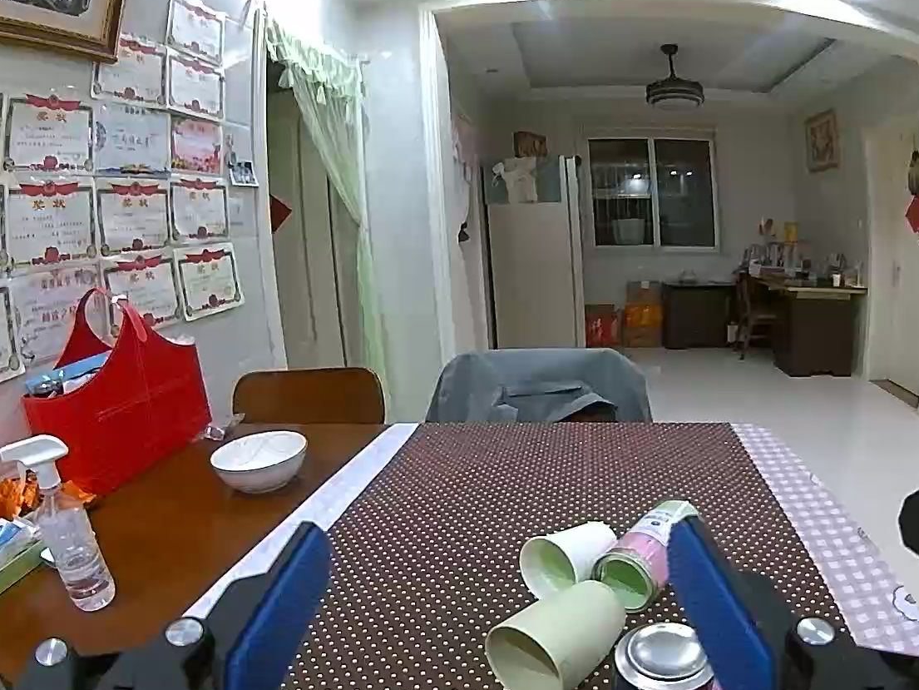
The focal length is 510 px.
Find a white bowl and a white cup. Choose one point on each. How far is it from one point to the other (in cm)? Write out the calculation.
White bowl: at (272, 467), depth ~ 72.6 cm
White cup: at (554, 561), depth ~ 49.7 cm
Difference across the image ~ 40.5 cm
Depth difference = 72.6 - 49.7 = 22.9 cm
Distance = sqrt(difference across the image**2 + depth difference**2) = sqrt(40.5**2 + 22.9**2) = 46.5 cm
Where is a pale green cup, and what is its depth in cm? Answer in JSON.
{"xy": [585, 625], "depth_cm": 36.0}
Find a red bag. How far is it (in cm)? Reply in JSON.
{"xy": [142, 407], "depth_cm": 84.1}
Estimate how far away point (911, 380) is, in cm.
296.1
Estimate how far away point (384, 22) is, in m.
2.188
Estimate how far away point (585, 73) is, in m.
3.938
